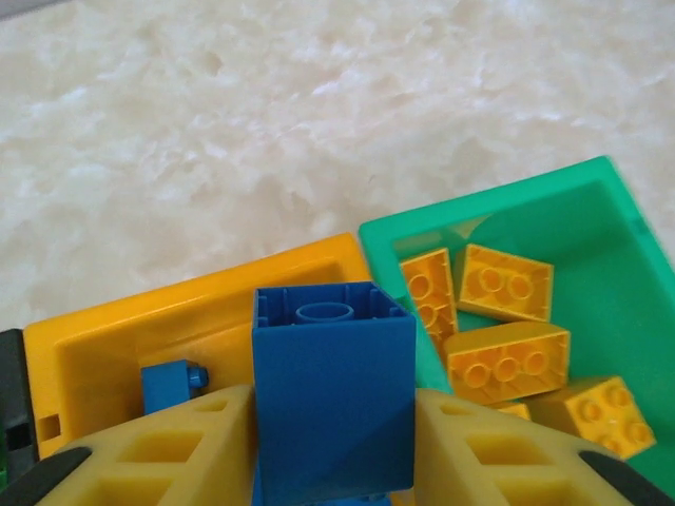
### Has point (459, 172) got more than 20 centimeters of space between it and the camera? Reply YES or NO.
YES

### Camera distance of point (213, 406)?
about 8.1 centimeters

### I need the actual distance from point (459, 172) to point (73, 375), not the on-screen one.
about 22.8 centimeters

### Distance of point (201, 372) from the lens?
about 18.8 centimeters

### If I'm looking through this camera, how far away is point (121, 241)?
about 22.8 centimeters

### Point (268, 387) or point (216, 306): which one is farther away from the camera?
point (216, 306)

### From this vantage point, how far off is point (73, 375)?
about 13.7 centimeters

